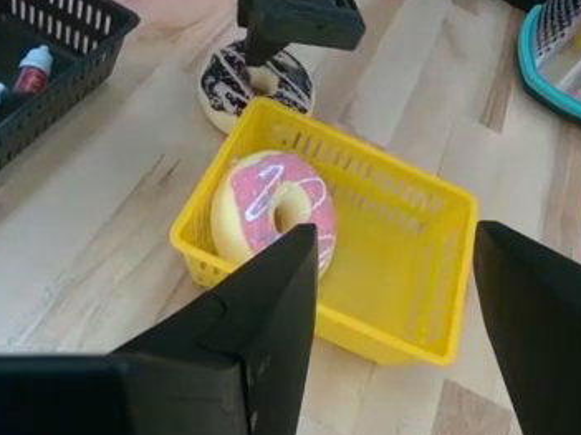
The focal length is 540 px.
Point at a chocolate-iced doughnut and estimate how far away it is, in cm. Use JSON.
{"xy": [235, 81], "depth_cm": 36.6}
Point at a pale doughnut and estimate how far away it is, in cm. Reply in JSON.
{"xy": [272, 197], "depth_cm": 29.2}
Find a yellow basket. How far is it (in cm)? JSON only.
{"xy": [393, 282], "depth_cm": 34.8}
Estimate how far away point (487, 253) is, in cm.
9.9
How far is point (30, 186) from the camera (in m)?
0.31
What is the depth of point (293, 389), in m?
0.08
